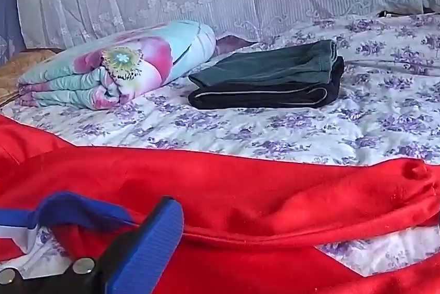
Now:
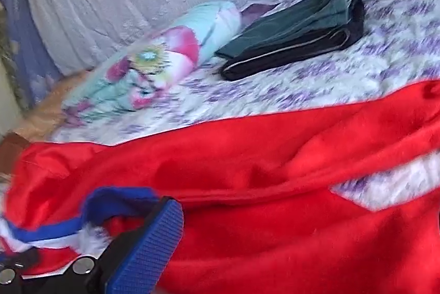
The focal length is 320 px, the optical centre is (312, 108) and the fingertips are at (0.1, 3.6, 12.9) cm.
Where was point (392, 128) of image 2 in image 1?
[373, 199]
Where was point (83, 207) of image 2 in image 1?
[40, 205]
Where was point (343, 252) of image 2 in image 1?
out of view
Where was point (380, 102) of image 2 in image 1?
[361, 171]
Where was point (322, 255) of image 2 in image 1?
out of view
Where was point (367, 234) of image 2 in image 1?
out of view
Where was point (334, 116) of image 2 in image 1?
[316, 175]
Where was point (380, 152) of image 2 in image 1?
[365, 221]
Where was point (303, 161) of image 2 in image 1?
[288, 215]
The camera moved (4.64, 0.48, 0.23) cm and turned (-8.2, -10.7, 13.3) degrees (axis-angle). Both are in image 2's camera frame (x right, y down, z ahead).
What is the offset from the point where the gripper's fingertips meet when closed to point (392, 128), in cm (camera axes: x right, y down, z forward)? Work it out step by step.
Same point in image 1: (373, 199)
Lens distortion: small
With the camera's turn undone = (373, 199) rotated by (8.2, 10.7, -13.3) degrees = (450, 131)
Disparity in x = 450 − 392 = 58 px
Pixels from centre = 450 − 312 = 138 px
Depth = (focal length × move right − pixels from centre × move ahead) ÷ disparity = (320 × 4.64 − 138 × 0.23) ÷ 58 = (1484.8 − 31.74) ÷ 58 = 1453.06 ÷ 58 = 25.1 cm
Right of the camera ≈ 6.4 cm
Down from the camera ≈ 1.6 cm
From the fingertips = (right, down, depth) − fingertips = (6.4, 1.6, 25.1) − (0.1, 3.6, 12.9) = (6.3, -2.0, 12.2) cm
Between the fingers? no
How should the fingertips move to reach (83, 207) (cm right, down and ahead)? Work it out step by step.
Same point in image 1: (40, 205)
Lens distortion: too large to triangulate
Depth by eye ≈ 22.4 cm
Right of the camera ≈ -20.5 cm
Down from the camera ≈ 8.9 cm
From the fingertips = (right, down, depth) − fingertips = (-20.5, 8.9, 22.4) − (0.1, 3.6, 12.9) = (-20.6, 5.3, 9.5) cm
Between the fingers? no
